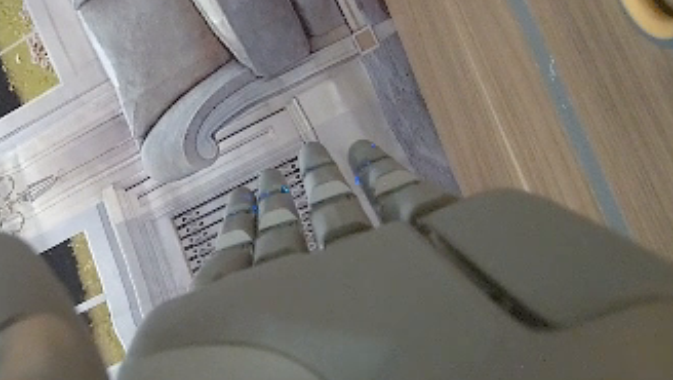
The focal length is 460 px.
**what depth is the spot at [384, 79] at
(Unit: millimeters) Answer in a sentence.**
The depth at the spot at [384, 79] is 597 millimetres.

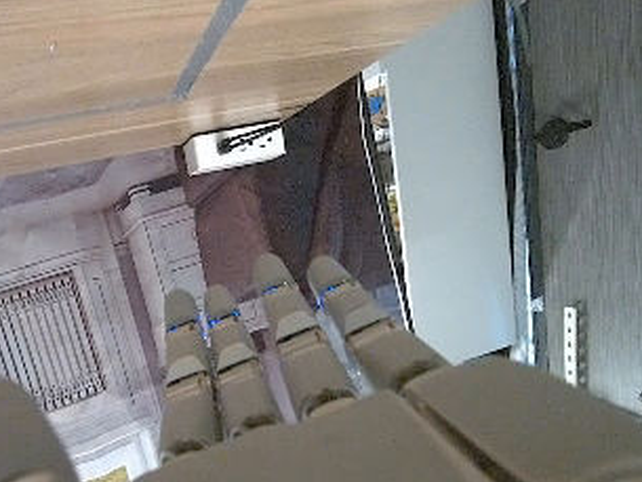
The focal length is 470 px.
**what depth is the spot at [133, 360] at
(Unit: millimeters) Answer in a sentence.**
The depth at the spot at [133, 360] is 702 millimetres.

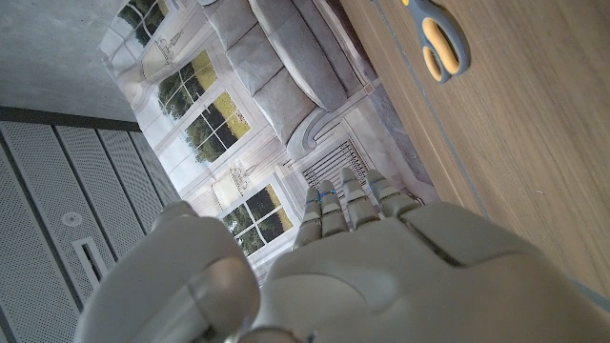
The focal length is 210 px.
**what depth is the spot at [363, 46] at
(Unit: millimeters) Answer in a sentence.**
The depth at the spot at [363, 46] is 641 millimetres.

